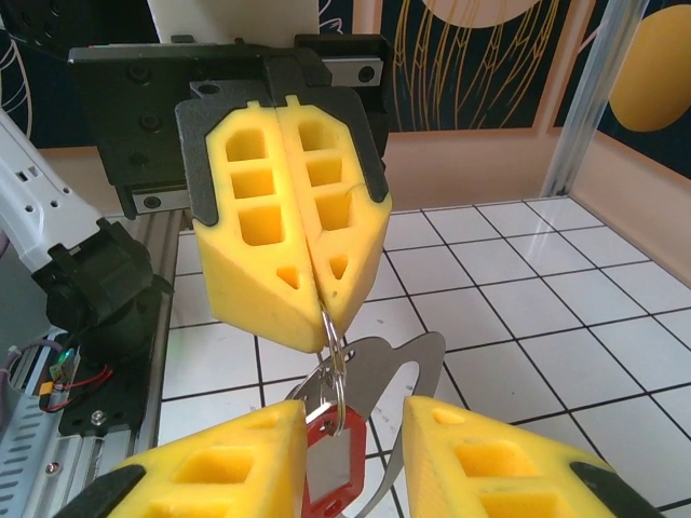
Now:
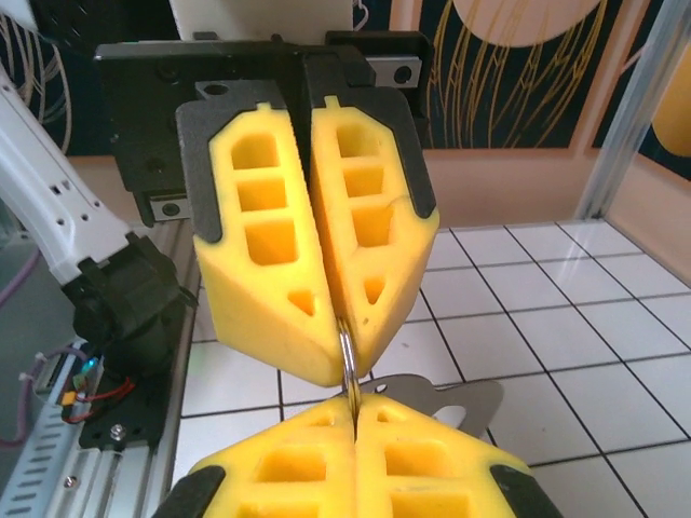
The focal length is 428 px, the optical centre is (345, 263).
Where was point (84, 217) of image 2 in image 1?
[54, 204]
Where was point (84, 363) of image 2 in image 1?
[60, 354]
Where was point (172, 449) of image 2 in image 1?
[154, 432]
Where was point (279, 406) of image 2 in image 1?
[258, 384]
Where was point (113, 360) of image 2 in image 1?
[90, 348]
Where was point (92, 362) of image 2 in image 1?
[68, 352]
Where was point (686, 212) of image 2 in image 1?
[642, 184]
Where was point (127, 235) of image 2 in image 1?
[98, 221]
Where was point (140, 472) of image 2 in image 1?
[123, 455]
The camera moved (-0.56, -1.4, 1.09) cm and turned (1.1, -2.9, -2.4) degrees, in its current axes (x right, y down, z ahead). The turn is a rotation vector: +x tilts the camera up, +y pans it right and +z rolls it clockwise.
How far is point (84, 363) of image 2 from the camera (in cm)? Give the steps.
Match in image 1: (60, 354)
Lens distortion: small
Without the rotation = (60, 354) rotated by (-1.1, 2.9, 2.4) degrees = (86, 348)
Shift in y = 348 - 363 = -15 px
Pixels from centre = 348 - 263 = 85 px
Depth = (focal length · move down - pixels from centre · move ahead) / shift = (428 · (-1.4) - 85 · 1.09) / (-15) = (-599.2 - 92.65) / (-15) = -691.85 / (-15) = 46.1 cm
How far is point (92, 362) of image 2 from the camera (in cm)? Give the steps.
Match in image 1: (68, 352)
Lens distortion: small
Without the rotation = (68, 352) rotated by (-1.1, 2.9, 2.4) degrees = (93, 347)
Shift in y = 347 - 362 = -15 px
Pixels from centre = 347 - 263 = 84 px
Depth = (focal length · move down - pixels from centre · move ahead) / shift = (428 · (-1.4) - 84 · 1.09) / (-15) = (-599.2 - 91.56) / (-15) = -690.76 / (-15) = 46.1 cm
